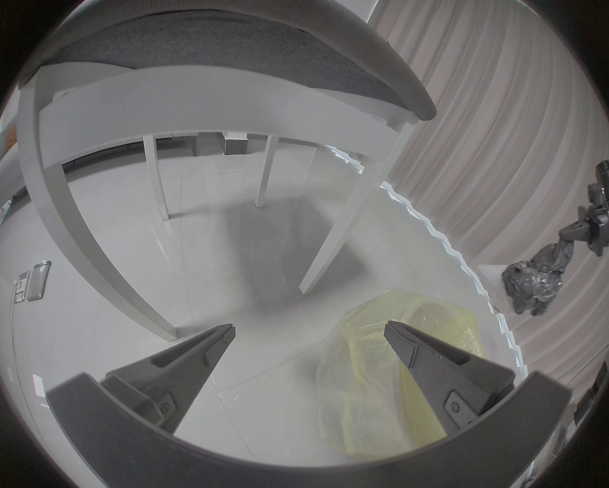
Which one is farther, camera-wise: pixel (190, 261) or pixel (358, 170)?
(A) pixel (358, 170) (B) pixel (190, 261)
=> A
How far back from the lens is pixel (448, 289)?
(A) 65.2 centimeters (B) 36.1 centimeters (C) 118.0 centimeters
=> A
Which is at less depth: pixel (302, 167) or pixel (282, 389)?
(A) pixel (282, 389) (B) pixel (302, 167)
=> A
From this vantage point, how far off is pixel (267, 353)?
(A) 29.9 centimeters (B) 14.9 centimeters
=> A
